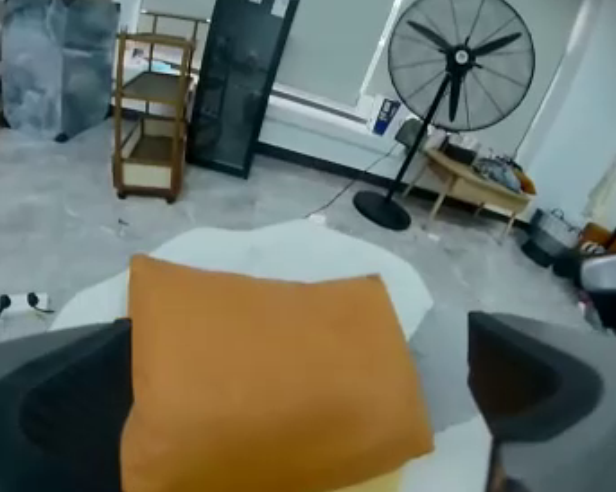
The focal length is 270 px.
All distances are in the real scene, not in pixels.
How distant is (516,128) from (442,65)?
5.211ft

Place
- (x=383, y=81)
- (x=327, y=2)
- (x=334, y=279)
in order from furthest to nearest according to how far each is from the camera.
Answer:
(x=383, y=81)
(x=327, y=2)
(x=334, y=279)

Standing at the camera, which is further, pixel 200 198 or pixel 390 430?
pixel 200 198

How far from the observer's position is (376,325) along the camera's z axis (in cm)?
51.9

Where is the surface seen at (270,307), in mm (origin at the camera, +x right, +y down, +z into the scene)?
(-61, 103, 449)

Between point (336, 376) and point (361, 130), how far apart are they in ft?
5.820

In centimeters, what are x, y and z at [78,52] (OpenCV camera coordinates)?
(-123.3, -95.0, 92.5)

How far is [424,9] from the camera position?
3.203 feet

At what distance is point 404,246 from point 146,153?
5.045 feet

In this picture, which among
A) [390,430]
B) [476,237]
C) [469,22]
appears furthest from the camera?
[476,237]

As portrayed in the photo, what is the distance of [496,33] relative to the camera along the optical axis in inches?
35.40

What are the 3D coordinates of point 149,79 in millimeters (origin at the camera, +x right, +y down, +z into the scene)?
(-763, -758, 1013)

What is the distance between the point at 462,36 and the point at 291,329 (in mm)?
1513

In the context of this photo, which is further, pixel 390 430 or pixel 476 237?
pixel 476 237

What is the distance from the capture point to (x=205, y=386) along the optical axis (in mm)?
318

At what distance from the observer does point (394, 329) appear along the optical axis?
528 mm

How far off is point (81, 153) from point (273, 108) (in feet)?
3.887

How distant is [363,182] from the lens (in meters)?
2.026

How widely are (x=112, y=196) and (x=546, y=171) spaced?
3595mm

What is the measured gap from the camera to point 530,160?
2.171 meters

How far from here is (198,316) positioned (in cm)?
38.7

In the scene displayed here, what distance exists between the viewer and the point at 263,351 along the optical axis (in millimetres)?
386
